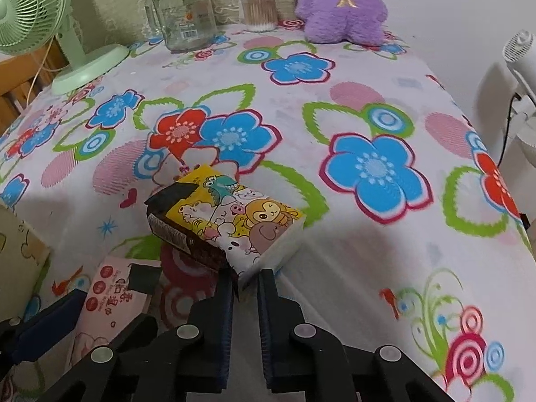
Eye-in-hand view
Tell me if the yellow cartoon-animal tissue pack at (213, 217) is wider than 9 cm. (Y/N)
N
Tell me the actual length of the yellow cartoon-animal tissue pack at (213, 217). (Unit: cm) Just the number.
7.3
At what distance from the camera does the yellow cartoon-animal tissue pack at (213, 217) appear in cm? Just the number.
12.6
